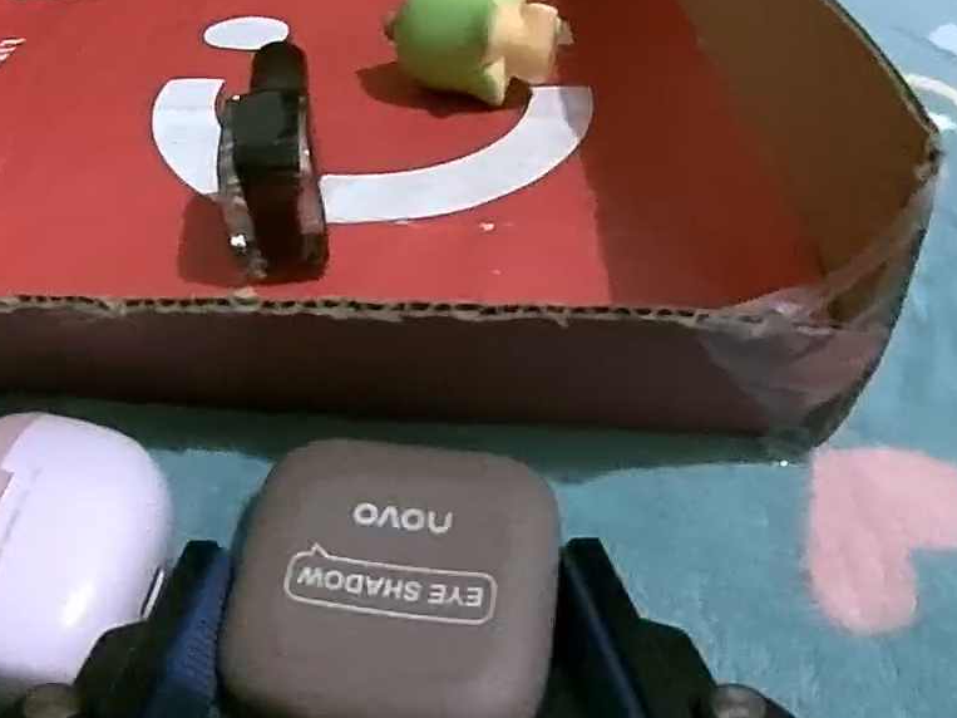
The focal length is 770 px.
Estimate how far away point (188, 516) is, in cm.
13.4
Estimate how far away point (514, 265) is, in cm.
17.1
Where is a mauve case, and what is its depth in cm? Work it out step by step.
Location: (390, 611)
Edge pixels: (233, 582), (553, 618)
Size in the image = √((553 − 233)² + (618 − 582)²) = 322 px
Physical size ≈ 4.7 cm
Distance = focal length × physical size ÷ size in the image = 770 × 4.7 ÷ 322 = 11.2 cm
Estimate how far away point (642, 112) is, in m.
0.204
